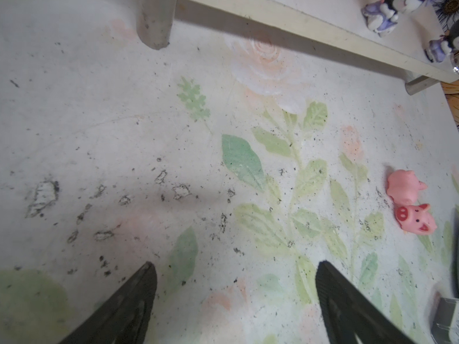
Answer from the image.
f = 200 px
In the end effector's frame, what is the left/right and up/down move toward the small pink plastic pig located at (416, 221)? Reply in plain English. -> Go 21.7 cm to the right and 7.6 cm down.
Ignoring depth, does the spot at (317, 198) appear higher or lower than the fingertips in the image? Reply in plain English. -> In the image, the spot at (317, 198) appears higher than the fingertips.
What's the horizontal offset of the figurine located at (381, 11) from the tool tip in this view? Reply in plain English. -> Just about 13.5 cm to the right.
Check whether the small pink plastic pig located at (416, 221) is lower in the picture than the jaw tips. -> No.
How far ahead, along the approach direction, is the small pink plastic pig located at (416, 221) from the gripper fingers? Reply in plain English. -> 11.6 cm more.
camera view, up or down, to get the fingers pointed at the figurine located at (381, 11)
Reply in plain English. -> Looks like up.
